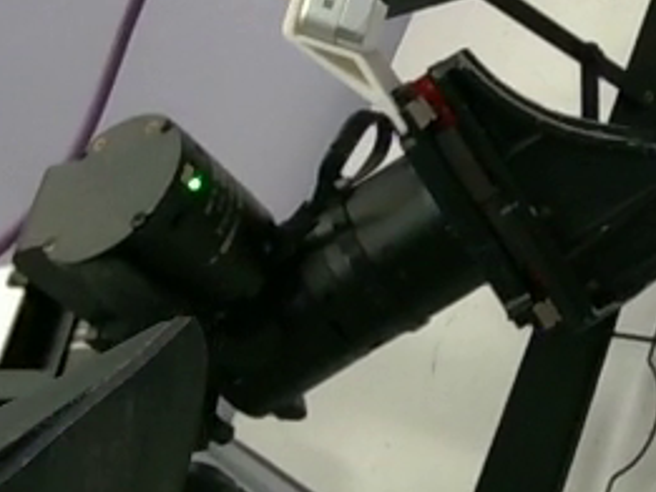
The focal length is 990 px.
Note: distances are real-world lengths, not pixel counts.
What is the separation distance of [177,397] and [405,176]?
0.214 metres

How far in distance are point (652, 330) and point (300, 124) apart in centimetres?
51.3

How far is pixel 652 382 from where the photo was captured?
49.9 cm

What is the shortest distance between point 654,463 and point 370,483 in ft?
0.846

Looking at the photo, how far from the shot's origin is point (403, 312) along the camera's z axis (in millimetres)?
351

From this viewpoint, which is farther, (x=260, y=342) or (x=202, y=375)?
(x=260, y=342)

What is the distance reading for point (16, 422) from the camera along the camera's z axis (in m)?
0.102

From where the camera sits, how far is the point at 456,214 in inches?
12.65

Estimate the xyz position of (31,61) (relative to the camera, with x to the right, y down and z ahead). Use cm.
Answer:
(-24.0, -15.3, 85.0)

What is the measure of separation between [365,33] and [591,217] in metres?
0.097

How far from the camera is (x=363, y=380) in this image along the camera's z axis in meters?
0.758

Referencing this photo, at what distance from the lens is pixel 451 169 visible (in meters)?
0.320

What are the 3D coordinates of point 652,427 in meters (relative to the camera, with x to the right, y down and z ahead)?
(0.163, 0.092, 0.488)

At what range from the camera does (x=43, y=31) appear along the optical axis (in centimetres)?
85.0

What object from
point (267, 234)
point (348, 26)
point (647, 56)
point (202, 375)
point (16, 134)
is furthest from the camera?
point (16, 134)

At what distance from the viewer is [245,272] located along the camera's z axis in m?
0.345

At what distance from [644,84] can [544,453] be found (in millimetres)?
202

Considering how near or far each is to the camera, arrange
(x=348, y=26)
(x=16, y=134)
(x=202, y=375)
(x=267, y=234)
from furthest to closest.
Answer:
(x=16, y=134) > (x=267, y=234) > (x=348, y=26) > (x=202, y=375)

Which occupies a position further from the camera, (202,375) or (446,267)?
(446,267)

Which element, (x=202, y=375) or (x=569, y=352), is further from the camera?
(x=569, y=352)

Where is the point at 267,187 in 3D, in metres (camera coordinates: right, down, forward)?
(-0.054, -0.057, 0.952)

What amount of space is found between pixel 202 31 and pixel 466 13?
23.8 centimetres

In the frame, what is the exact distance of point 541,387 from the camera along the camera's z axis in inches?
20.15
